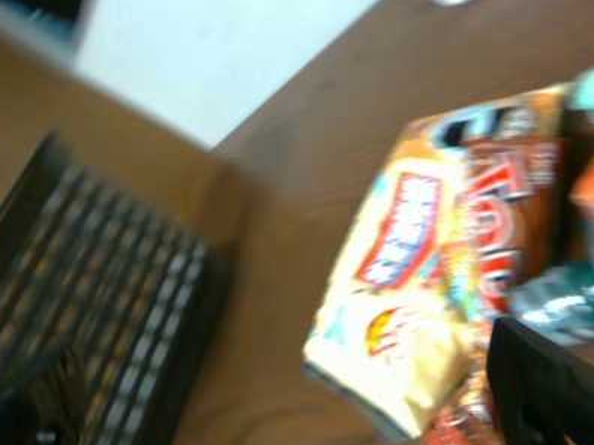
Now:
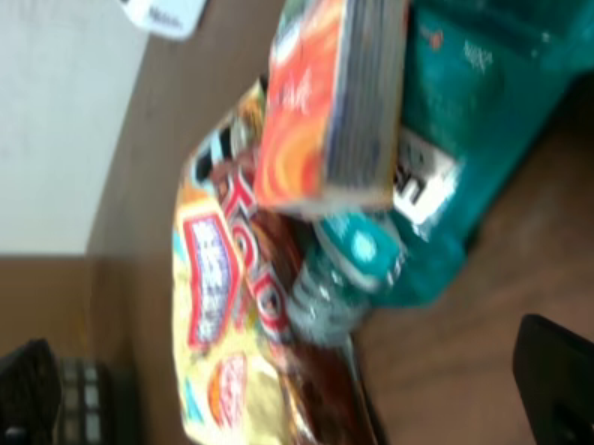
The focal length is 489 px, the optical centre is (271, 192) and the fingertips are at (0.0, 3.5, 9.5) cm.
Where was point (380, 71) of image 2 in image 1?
out of view
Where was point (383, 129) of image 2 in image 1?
out of view
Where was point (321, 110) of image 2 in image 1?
out of view
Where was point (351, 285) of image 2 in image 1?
out of view
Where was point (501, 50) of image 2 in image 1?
out of view
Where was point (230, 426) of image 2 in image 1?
[386, 366]
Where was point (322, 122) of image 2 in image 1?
out of view
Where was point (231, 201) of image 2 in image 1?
[489, 178]
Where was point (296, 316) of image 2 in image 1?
[522, 308]
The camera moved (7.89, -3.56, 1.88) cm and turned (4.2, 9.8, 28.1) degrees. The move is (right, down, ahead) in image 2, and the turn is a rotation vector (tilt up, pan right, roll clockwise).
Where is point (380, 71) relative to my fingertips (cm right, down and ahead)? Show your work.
Match in image 1: out of view, so can't triangulate
Depth ~ 13.9 cm
Right of the camera = (x - centre x) * depth / focal length = (380 - 271) * 13.9 / 489 = 3.1 cm
Down from the camera = (y - centre y) * depth / focal length = (71 - 192) * 13.9 / 489 = -3.4 cm
Offset = (right, down, depth) - fingertips = (3.1, -3.4, 13.9) - (0.0, 3.5, 9.5) = (3.1, -6.9, 4.4) cm
Between the fingers? no
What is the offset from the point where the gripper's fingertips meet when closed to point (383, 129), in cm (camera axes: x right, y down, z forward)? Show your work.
Match in image 1: out of view, so can't triangulate
Depth ~ 13.8 cm
Right of the camera = (x - centre x) * depth / focal length = (383 - 271) * 13.8 / 489 = 3.2 cm
Down from the camera = (y - centre y) * depth / focal length = (129 - 192) * 13.8 / 489 = -1.8 cm
Offset = (right, down, depth) - fingertips = (3.2, -1.8, 13.8) - (0.0, 3.5, 9.5) = (3.2, -5.3, 4.3) cm
Between the fingers? no
